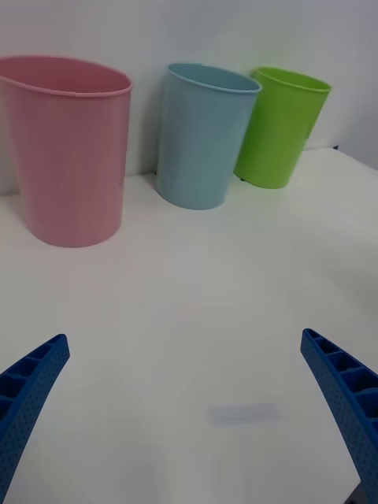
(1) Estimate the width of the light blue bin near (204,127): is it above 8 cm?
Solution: Yes
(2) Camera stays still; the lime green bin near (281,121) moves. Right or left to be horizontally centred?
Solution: Left
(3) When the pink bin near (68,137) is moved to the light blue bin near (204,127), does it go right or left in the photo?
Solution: Right
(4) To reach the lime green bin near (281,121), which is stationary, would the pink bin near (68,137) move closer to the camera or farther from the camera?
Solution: Farther
